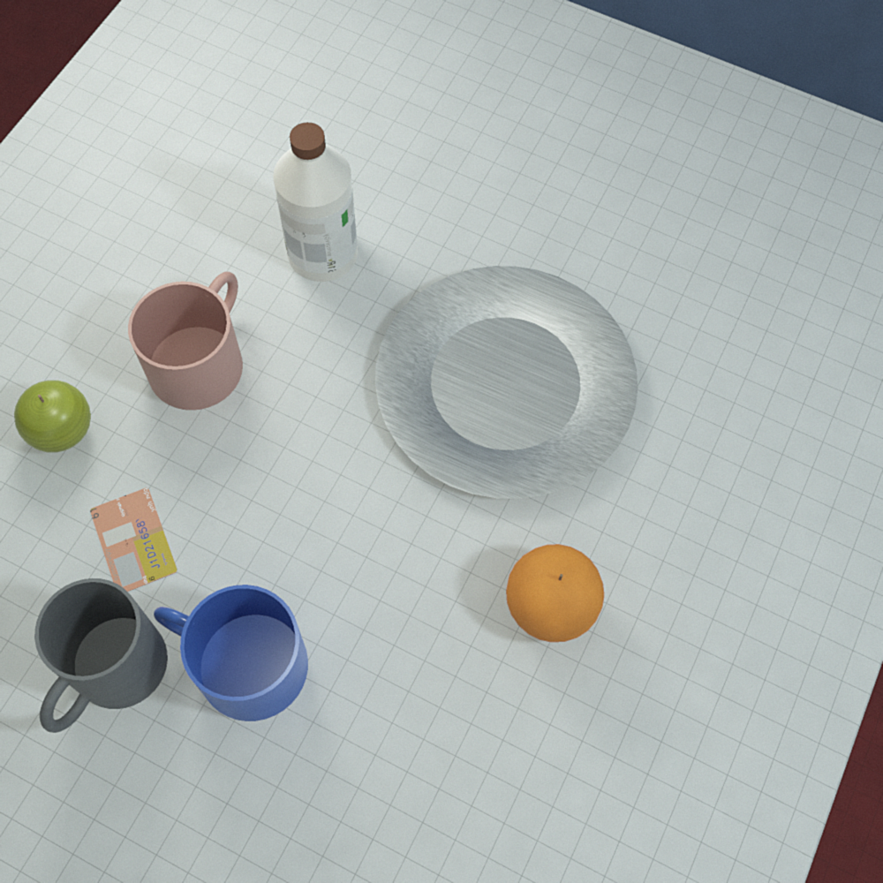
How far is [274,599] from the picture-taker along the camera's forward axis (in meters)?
0.913

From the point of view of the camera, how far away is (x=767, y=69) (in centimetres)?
122.9

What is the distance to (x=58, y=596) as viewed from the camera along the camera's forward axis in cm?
88.2

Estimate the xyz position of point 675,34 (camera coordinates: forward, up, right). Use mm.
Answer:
(1249, 440, 254)

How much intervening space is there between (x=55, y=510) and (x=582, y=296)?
52.3 centimetres

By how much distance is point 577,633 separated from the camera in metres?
0.935

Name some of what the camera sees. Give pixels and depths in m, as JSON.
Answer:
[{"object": "plate", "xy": [506, 381], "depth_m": 1.076}, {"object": "card", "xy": [133, 539], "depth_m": 1.008}]

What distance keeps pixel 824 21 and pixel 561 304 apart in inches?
15.46

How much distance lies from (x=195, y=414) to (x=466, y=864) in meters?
0.460

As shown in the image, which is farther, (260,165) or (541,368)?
(260,165)

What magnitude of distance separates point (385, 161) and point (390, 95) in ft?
0.281

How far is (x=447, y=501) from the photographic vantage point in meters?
1.029

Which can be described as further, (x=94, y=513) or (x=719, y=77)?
(x=719, y=77)

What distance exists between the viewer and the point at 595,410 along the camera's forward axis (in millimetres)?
1059

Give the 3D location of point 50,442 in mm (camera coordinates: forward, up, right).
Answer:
(1003, -1, -340)

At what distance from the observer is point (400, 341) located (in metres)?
1.082

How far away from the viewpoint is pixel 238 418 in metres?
1.060
